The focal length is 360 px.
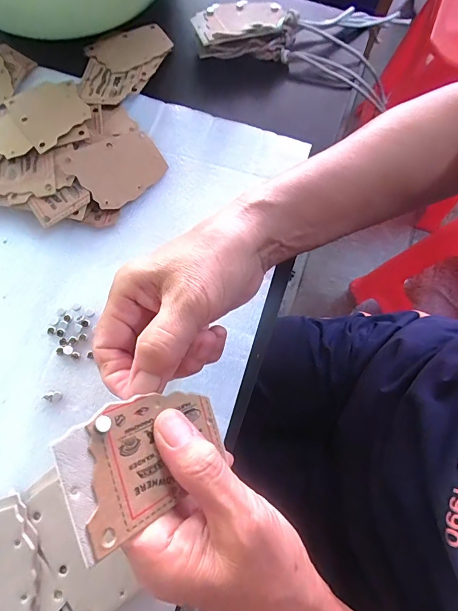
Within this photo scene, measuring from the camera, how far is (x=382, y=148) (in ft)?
0.83

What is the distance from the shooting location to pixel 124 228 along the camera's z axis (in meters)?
0.30

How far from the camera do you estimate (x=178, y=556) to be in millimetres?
156

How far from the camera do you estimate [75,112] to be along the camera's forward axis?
1.014 ft

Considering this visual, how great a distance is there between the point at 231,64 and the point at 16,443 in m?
0.39

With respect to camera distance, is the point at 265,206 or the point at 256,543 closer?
the point at 256,543

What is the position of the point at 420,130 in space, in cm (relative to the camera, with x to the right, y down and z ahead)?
(13.5, -12.4, 25.6)

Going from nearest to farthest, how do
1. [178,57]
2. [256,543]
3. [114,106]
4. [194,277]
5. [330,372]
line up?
[256,543]
[194,277]
[114,106]
[178,57]
[330,372]

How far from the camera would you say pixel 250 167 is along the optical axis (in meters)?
0.32

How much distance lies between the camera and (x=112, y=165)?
11.91 inches

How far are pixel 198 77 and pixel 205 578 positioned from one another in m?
0.42

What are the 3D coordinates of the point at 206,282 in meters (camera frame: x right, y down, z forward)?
(-0.012, -0.012, 0.191)

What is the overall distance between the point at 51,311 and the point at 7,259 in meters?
0.06

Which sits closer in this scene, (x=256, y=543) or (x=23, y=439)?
(x=256, y=543)

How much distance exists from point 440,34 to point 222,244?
922 millimetres

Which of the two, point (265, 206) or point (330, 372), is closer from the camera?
point (265, 206)

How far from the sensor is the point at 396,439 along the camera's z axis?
1.076ft

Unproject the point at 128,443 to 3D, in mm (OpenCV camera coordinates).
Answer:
(-46, 64, 168)

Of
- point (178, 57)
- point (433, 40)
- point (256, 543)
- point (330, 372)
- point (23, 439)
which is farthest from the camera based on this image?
point (433, 40)

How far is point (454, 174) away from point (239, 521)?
10.78 inches

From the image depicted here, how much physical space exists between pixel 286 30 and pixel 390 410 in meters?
0.38

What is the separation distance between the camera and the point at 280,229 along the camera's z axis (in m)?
0.23

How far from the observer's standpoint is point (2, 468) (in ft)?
0.80
